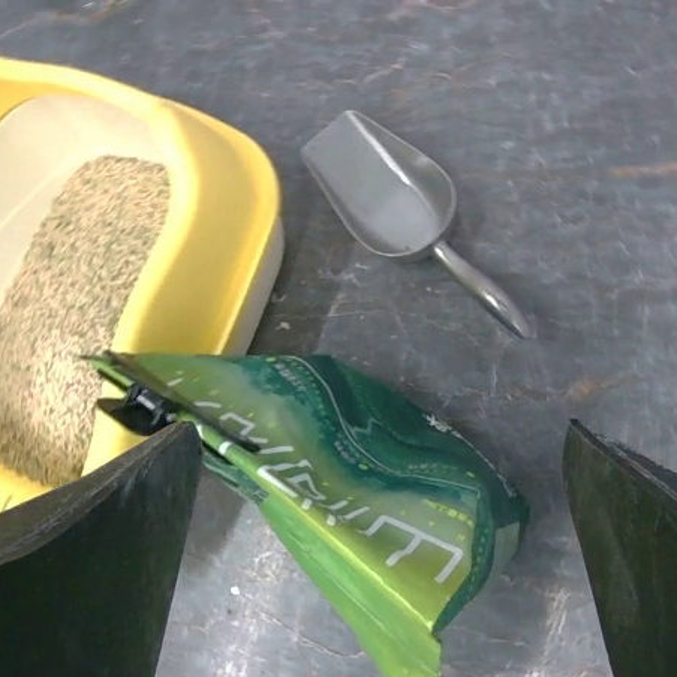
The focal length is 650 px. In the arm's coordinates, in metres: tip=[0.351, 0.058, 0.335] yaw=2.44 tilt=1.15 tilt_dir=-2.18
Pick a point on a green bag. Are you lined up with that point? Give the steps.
Green bag: pixel (393, 509)
Going straight down, the gripper lands at: (455, 484)
Offset right in the image ~ -0.024 m
Offset up in the image ~ -0.013 m
Image right, in the arm's axes = (cos(yaw), sin(yaw)) = (cos(2.44), sin(2.44)) = (-0.764, 0.645)
Image up, in the arm's axes = (-sin(yaw), cos(yaw)) = (-0.645, -0.764)
Move = offset right * image right + offset up * image up = -0.024 * (-0.764, 0.645) + (-0.013) * (-0.645, -0.764) = (0.027, -0.006) m
New position = tip + move = (0.351, 0.058) + (0.027, -0.006) = (0.378, 0.052) m
Length of the move = sqrt(0.027**2 + (-0.006)**2) = 0.028 m
Lined up (within 0.02 m)? 0.028 >= 0.02, so no
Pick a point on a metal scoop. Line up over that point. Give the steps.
Metal scoop: pixel (388, 190)
Going straight down, the gripper lands at: (455, 484)
Offset right in the image ~ -0.059 m
Offset up in the image ~ 0.241 m
Image right, in the arm's axes = (cos(yaw), sin(yaw)) = (cos(2.44), sin(2.44)) = (-0.764, 0.645)
Image up, in the arm's axes = (-sin(yaw), cos(yaw)) = (-0.645, -0.764)
Move = offset right * image right + offset up * image up = -0.059 * (-0.764, 0.645) + 0.241 * (-0.645, -0.764) = (-0.110, -0.222) m
New position = tip + move = (0.351, 0.058) + (-0.110, -0.222) = (0.241, -0.164) m
Length of the move = sqrt((-0.110)**2 + (-0.222)**2) = 0.248 m
Already lined up (within 0.02 m)? 0.248 >= 0.02, so no
